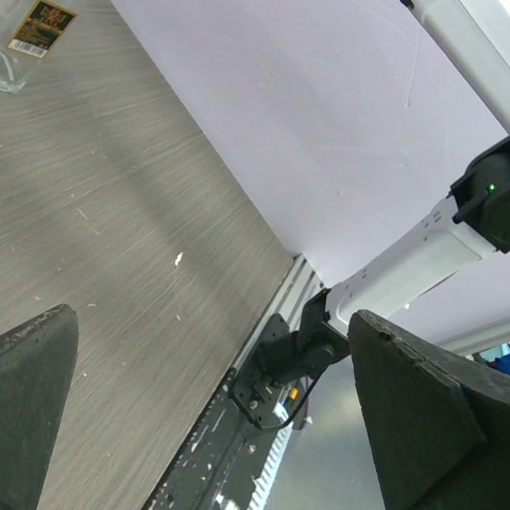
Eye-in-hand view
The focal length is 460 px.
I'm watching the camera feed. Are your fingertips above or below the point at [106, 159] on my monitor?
The fingertips appear below the point at [106, 159] in the photo.
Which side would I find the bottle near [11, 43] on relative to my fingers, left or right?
The answer is left.
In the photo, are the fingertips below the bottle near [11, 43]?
Yes.
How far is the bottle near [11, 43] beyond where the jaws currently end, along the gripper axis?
The bottle near [11, 43]: 38.7 cm.
